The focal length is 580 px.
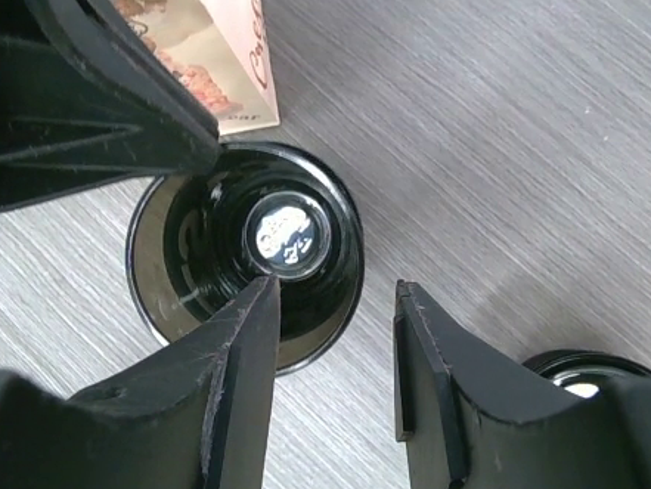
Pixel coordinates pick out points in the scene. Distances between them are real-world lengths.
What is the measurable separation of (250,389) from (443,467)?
3.9 centimetres

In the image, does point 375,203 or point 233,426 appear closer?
point 233,426

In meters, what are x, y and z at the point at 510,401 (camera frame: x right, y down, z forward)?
(0.023, 0.020, 0.072)

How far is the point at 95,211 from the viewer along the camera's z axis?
0.39 metres

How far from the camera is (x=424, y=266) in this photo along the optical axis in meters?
0.37

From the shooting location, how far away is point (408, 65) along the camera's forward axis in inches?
14.93

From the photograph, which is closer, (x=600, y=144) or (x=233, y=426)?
(x=233, y=426)

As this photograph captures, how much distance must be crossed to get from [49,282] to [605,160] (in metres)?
0.38

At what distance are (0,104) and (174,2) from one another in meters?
0.10

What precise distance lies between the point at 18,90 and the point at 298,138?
24.7 centimetres

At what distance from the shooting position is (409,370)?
0.372ft

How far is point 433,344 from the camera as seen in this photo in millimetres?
98

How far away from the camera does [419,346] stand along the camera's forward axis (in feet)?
0.33

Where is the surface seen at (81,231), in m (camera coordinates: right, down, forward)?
(-0.164, -0.009, 0.395)

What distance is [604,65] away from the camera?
1.200ft

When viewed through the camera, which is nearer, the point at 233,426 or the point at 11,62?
the point at 233,426

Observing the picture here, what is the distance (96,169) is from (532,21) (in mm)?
308

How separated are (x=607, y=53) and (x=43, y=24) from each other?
0.36 m

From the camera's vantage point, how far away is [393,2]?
38.3 cm

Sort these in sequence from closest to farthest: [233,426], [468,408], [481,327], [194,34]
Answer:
[468,408]
[233,426]
[194,34]
[481,327]

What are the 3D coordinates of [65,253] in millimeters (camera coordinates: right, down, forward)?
(-175, 6, 395)

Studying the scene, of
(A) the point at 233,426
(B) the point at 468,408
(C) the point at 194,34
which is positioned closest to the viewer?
(B) the point at 468,408

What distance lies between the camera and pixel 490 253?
0.36 meters
